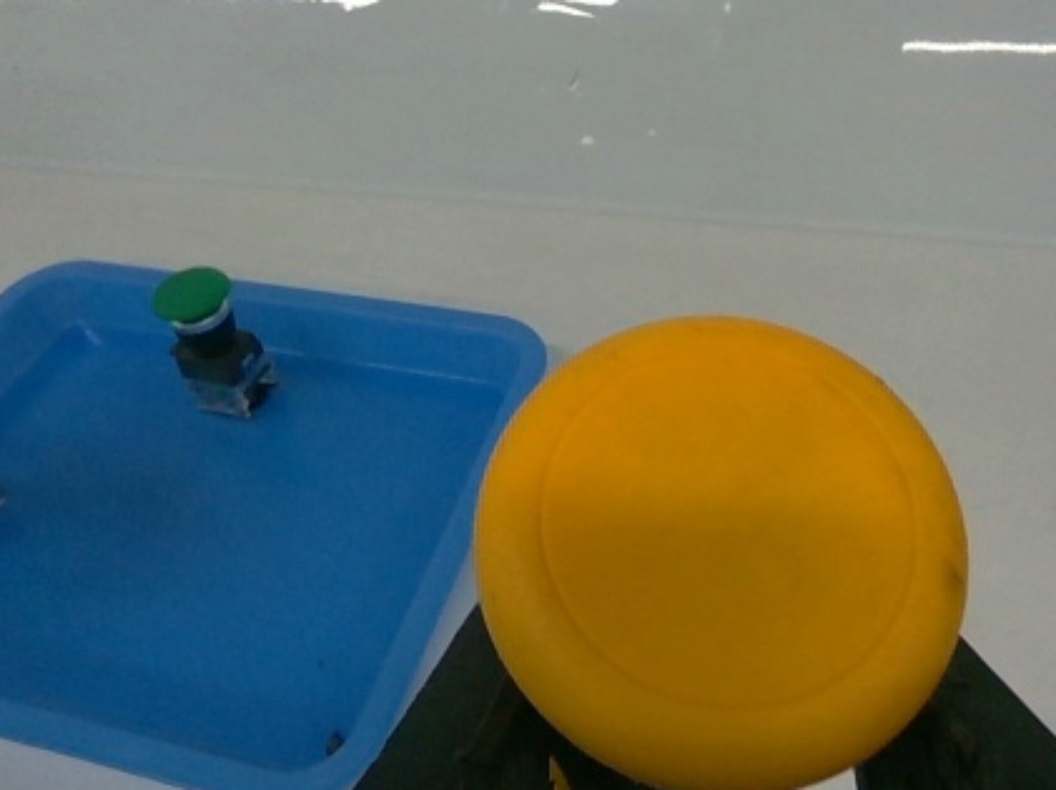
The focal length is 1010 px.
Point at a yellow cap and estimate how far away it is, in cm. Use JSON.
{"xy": [723, 535], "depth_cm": 7.3}
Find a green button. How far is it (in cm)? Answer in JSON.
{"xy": [189, 297], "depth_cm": 47.8}
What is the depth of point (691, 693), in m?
0.067
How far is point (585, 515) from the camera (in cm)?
7.3
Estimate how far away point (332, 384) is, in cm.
53.3
